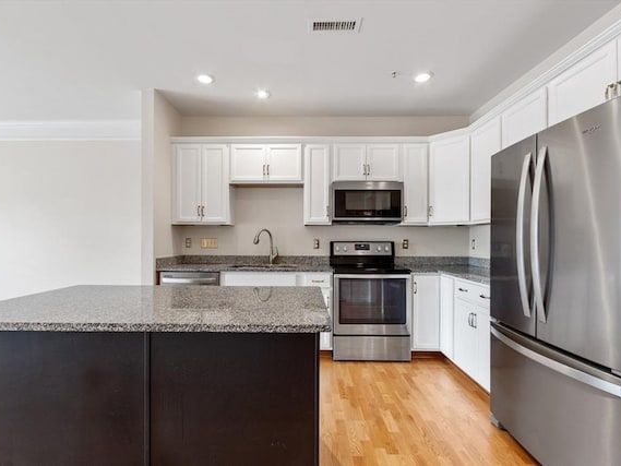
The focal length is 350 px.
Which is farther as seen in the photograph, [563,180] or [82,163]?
[82,163]

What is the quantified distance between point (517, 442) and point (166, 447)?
1.93 m

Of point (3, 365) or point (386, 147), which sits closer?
point (3, 365)

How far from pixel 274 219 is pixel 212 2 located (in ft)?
7.56

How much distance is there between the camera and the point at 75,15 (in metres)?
2.19

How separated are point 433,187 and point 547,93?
1.51 metres

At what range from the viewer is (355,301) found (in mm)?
3416

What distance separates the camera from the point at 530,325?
5.93 feet

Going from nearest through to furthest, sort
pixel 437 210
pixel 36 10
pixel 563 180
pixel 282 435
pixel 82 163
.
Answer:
pixel 282 435
pixel 563 180
pixel 36 10
pixel 437 210
pixel 82 163

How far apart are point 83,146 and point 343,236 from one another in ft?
11.0

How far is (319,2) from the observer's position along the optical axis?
2.09 metres

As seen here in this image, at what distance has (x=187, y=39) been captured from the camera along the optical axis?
2464 millimetres

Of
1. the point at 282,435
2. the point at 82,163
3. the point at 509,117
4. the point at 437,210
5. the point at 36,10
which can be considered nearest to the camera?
the point at 282,435

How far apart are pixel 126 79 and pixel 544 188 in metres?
3.25

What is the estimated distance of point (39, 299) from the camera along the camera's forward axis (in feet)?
5.12

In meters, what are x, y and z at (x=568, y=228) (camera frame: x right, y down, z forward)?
(1.11, -0.02, 1.55)

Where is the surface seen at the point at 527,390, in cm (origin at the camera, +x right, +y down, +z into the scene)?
(113, 82, 187)

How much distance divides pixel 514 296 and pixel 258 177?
2588 millimetres

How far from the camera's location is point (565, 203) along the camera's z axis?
1.57 meters

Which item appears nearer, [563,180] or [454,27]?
[563,180]

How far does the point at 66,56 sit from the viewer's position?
2.69 m

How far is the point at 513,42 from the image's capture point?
8.29 ft

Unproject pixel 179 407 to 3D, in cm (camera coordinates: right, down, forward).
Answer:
(-47, 63, 127)
